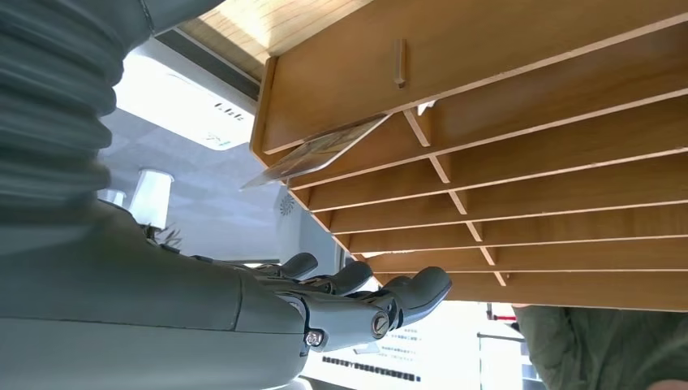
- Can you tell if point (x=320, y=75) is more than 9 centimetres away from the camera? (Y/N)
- Y.
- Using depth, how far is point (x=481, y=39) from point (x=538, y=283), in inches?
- Just about 7 inches.
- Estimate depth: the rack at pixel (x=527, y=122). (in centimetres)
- Estimated at 14 centimetres.
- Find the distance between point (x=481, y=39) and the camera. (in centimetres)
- 14 centimetres or so.
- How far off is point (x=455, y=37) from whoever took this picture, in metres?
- About 0.15 metres from the camera.
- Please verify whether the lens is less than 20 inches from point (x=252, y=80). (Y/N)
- Y.
